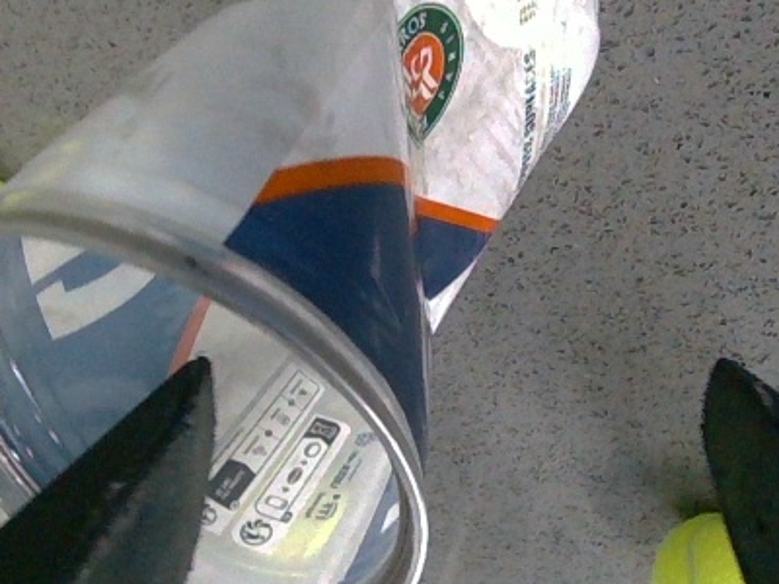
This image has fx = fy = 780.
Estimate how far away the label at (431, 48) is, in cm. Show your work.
True size ≈ 2.6 cm
Endpoints: (431, 4), (431, 129)
Size in the image = 129 - 4 = 125 px
Depth = focal length × true size / size in the image = 780 × 2.6 / 125 = 16.2 cm
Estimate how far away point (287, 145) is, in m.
0.101
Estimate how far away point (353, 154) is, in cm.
10.8
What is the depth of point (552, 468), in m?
0.382
